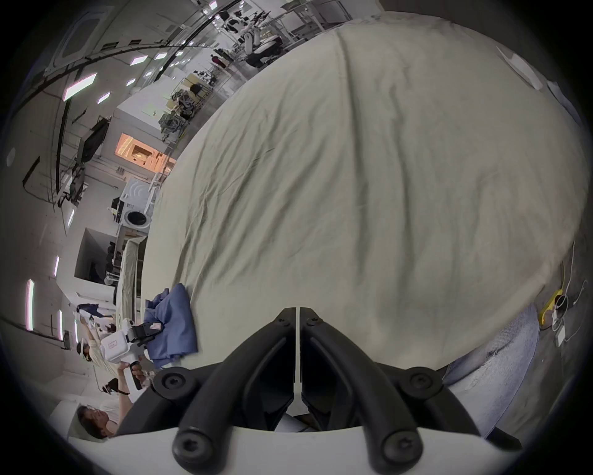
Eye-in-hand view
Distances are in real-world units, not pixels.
A straight line from the spot at pixel [195, 269] to the spot at pixel [407, 128] would be 17.4 inches long.
The camera is separated from the spot at pixel [407, 128] by 6.4 inches.
In this image, the depth of the spot at pixel [380, 336] is roughly 5.1 inches.
Looking through the camera, the spot at pixel [195, 269] is about 13.0 inches away.
The depth at the spot at pixel [430, 204] is 5.3 inches.
The spot at pixel [361, 276] appears at a camera distance of 6.2 inches.
Relative to the camera, the spot at pixel [315, 308] sits at a depth of 6.8 inches.
